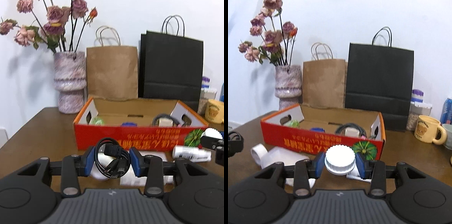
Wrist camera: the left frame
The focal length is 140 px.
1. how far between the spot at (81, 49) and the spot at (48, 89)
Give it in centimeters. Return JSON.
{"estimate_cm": 24.5}
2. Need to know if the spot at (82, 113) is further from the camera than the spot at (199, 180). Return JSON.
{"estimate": true}
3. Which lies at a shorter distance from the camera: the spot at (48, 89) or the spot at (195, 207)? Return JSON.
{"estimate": "spot at (195, 207)"}
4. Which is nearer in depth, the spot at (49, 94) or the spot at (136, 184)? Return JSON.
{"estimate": "spot at (136, 184)"}
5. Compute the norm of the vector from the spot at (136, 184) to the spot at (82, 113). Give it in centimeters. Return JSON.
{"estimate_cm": 22.9}
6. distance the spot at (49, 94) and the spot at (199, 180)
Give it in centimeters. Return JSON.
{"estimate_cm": 69.2}
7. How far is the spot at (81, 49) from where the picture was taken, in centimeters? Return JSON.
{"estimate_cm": 57.3}
